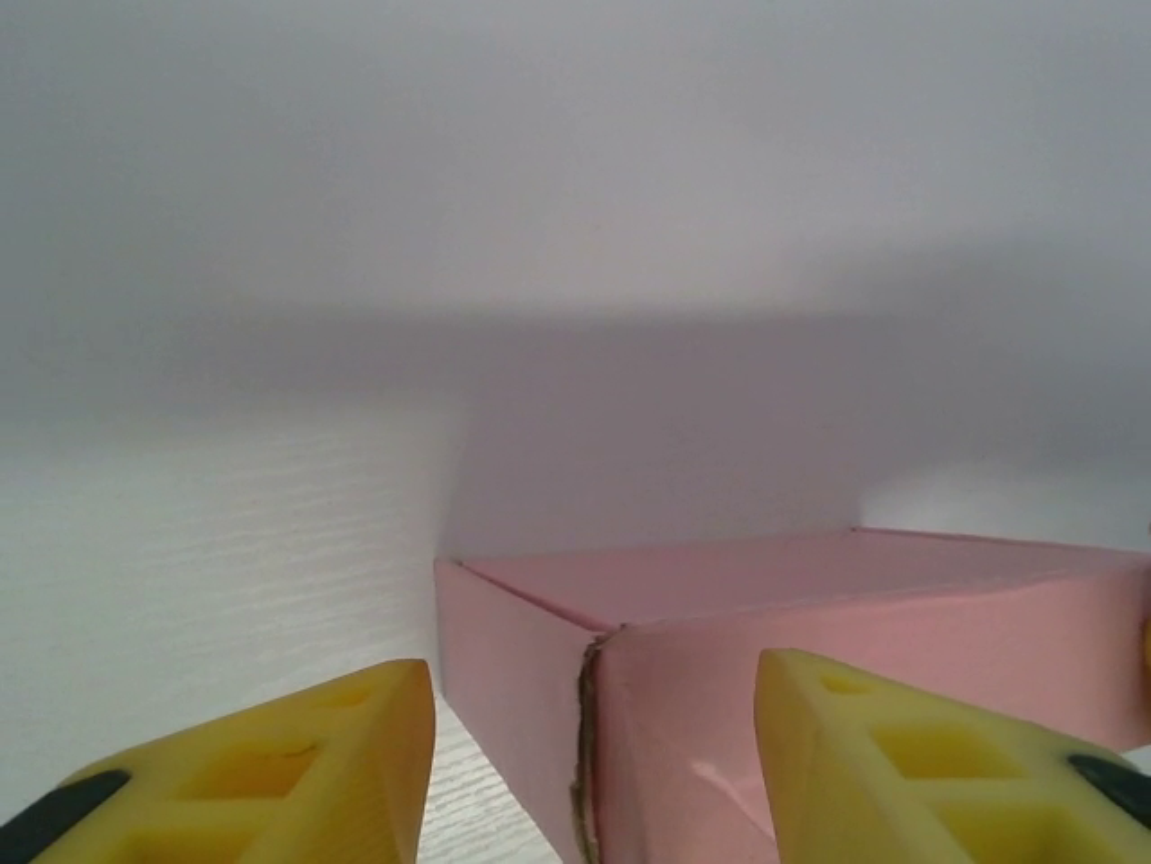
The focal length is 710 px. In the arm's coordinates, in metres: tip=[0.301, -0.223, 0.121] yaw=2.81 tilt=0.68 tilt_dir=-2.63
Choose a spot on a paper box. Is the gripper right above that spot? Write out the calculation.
Paper box: pixel (601, 666)
Spot straight below the gripper: (395, 574)
Gap right in the picture ≈ 0.009 m
Gap up in the picture ≈ -0.001 m
Picture right, in the arm's axes = (cos(yaw), sin(yaw)) = (cos(2.81), sin(2.81)) = (-0.946, 0.326)
Picture up, in the arm's axes = (-sin(yaw), cos(yaw)) = (-0.326, -0.946)
Move = gap right × picture right + gap up × picture up = 0.009 × (-0.946, 0.326) + (-0.001) × (-0.326, -0.946) = (-0.008, 0.004) m
New position = tip + move = (0.301, -0.223) + (-0.008, 0.004) = (0.293, -0.219) m
Distance to move = √((-0.008)² + 0.004²) = 0.009 m
Lined up (within 0.02 m)? 0.009 < 0.02, so yes
